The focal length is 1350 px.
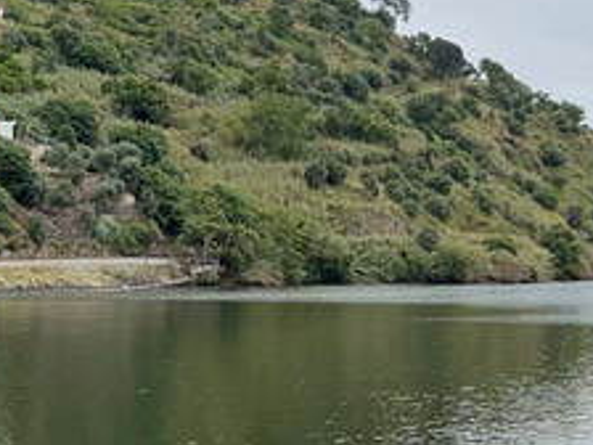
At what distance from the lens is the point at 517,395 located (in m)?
52.0

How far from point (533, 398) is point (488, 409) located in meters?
3.68

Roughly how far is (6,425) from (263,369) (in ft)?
62.0

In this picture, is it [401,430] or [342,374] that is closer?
[401,430]

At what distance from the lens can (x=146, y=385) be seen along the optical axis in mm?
52341

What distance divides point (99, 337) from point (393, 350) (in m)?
15.5

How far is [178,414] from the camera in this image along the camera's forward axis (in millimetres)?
45209

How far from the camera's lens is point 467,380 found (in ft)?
185

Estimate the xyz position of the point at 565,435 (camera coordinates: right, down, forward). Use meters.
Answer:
(8.43, 6.71, 43.10)

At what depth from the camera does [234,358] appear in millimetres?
62913

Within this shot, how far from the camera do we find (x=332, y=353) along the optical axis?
66.3 meters

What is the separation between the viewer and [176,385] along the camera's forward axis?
5249cm

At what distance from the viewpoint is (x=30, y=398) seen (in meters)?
47.5

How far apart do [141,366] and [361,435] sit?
1849 cm

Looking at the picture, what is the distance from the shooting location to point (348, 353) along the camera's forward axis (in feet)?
217

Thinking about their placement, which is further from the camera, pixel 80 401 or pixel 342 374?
pixel 342 374

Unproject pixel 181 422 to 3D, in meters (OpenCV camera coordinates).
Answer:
(-3.74, 6.45, 43.50)

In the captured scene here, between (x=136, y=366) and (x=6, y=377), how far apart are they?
23.1ft

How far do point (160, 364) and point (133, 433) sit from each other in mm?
18408

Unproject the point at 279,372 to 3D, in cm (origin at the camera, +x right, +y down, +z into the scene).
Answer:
(-77, 643, 5808)
